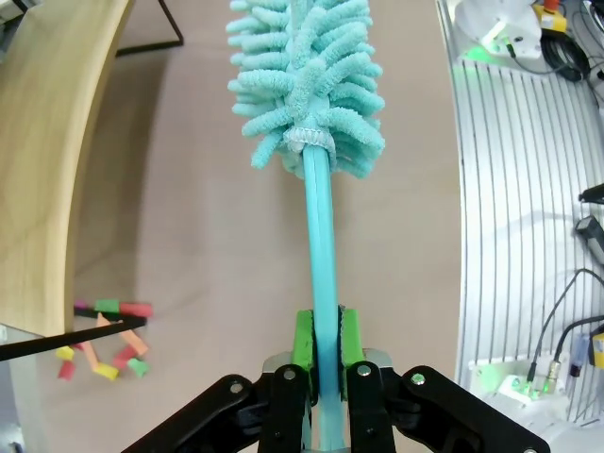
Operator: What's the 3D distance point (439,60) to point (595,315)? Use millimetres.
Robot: 595 mm
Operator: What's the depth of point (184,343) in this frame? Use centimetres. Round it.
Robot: 39 cm
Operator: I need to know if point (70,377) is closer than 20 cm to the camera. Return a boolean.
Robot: false
